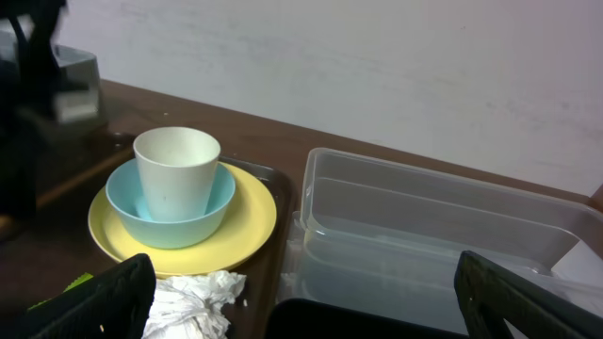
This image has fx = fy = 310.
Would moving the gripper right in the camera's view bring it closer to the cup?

no

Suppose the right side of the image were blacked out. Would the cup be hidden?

no

